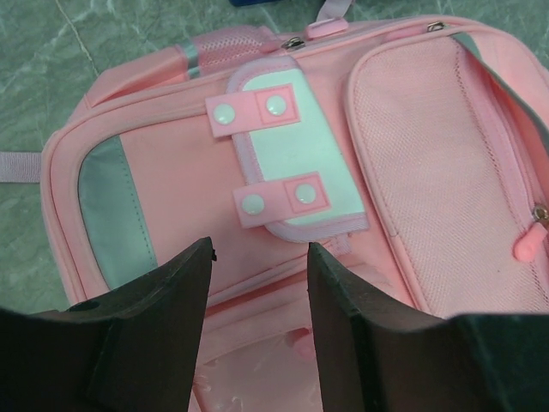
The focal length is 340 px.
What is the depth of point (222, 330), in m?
0.189
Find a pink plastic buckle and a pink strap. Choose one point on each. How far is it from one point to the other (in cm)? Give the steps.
Pink plastic buckle: pixel (273, 201), depth ≈ 19.5 cm
Pink strap: pixel (20, 166), depth ≈ 29.2 cm
Difference across the image ≈ 22.5 cm
Depth difference = 29.2 − 19.5 = 9.7 cm
Total distance = √(difference across the image² + depth difference²) = √(22.5² + 9.7²) = 24.5 cm
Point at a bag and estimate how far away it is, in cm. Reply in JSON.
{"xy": [376, 141], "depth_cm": 21.1}
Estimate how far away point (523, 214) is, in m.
0.225
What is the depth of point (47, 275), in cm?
29.1
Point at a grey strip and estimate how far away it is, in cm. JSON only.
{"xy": [117, 231], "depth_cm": 19.3}
